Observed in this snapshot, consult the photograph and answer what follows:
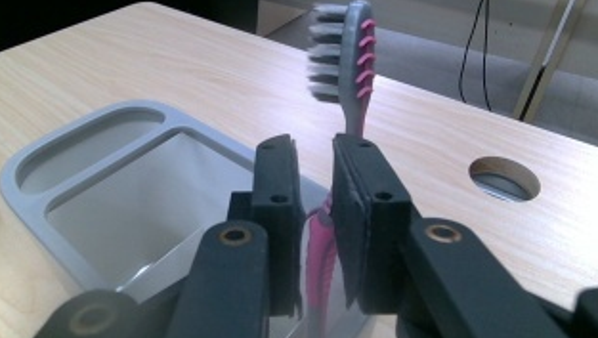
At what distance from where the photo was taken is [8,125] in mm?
374

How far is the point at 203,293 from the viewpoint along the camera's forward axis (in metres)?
0.057

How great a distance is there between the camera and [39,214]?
0.142 m

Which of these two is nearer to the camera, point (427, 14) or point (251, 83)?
point (251, 83)

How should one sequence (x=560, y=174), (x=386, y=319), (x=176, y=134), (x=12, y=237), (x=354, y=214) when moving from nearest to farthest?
(x=354, y=214) < (x=176, y=134) < (x=386, y=319) < (x=12, y=237) < (x=560, y=174)

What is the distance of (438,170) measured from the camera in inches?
12.94

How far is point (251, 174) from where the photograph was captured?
17.2 cm

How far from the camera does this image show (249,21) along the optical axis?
1.523 meters

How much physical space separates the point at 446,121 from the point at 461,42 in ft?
3.796

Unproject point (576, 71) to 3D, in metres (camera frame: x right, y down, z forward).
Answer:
(0.818, -0.290, 1.252)

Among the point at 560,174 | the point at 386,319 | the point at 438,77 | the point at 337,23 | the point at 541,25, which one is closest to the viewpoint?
the point at 337,23

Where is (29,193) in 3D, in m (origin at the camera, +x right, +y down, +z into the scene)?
(-0.109, 0.010, 0.162)

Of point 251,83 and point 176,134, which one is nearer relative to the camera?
point 176,134

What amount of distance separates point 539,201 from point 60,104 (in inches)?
16.93

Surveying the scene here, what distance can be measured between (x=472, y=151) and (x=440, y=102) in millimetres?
76

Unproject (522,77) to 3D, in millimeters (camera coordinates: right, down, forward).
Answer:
(756, -313, 1429)

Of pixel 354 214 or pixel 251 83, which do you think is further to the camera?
pixel 251 83

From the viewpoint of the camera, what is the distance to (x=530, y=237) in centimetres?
28.1

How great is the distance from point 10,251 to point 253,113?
22.0cm

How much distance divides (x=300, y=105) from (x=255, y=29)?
1.281m

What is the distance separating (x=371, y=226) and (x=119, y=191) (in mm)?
138

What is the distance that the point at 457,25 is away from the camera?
4.476 ft

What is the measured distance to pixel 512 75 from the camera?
4.737ft
